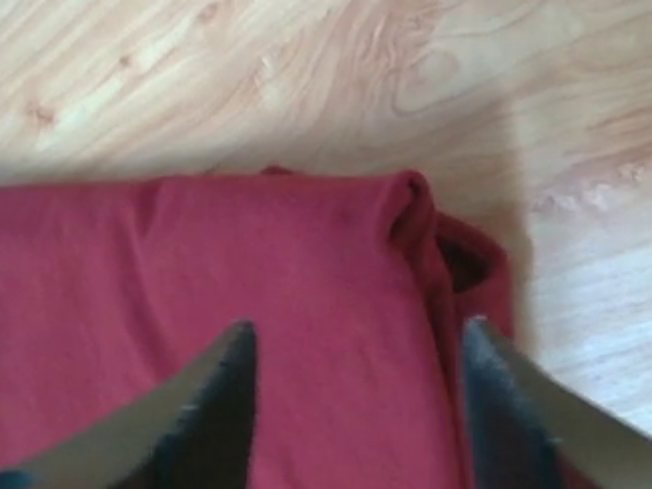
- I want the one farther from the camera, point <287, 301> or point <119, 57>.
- Point <119, 57>
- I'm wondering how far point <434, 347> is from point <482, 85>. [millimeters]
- About 69 millimetres
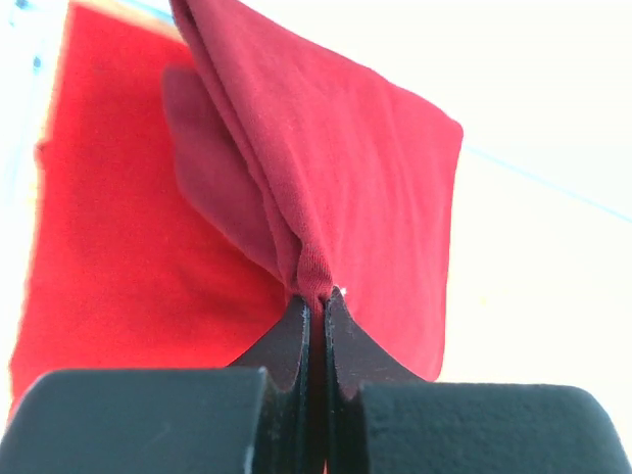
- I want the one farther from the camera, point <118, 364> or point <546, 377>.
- Point <546, 377>
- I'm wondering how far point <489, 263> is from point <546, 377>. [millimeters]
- About 196 millimetres
